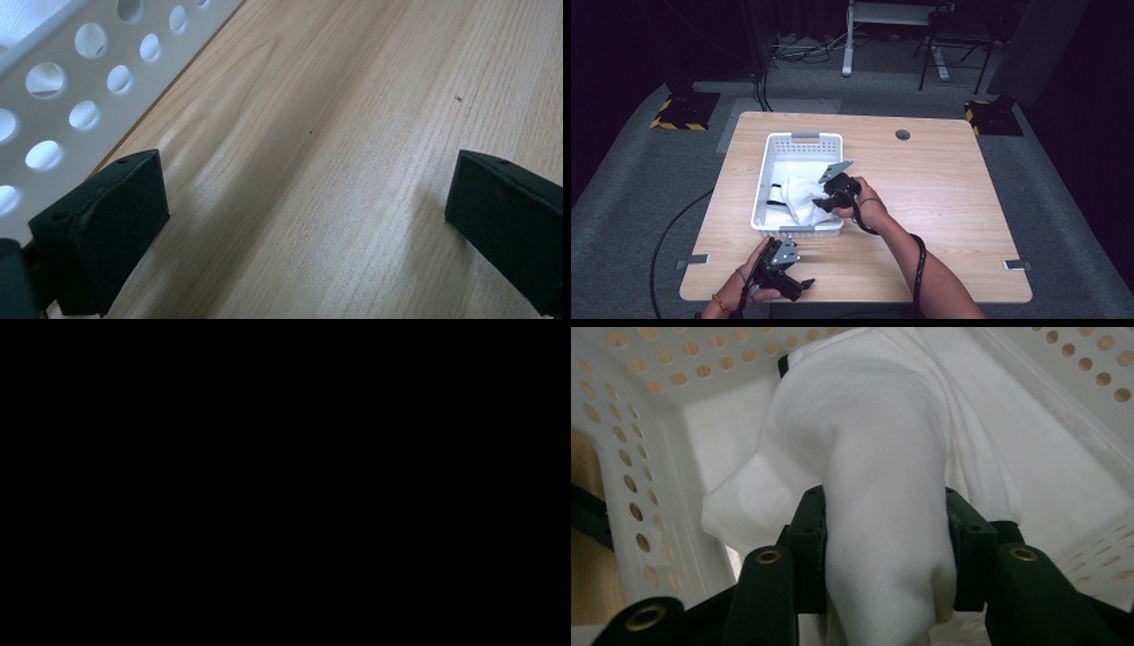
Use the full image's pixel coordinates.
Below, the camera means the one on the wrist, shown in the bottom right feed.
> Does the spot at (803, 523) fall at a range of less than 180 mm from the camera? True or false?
True
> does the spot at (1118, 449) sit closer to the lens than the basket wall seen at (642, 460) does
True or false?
False
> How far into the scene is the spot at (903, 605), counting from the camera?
60 mm
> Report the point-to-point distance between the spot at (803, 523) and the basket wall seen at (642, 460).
124 mm
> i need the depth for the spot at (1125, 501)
174 mm
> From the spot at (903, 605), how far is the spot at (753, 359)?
187 mm
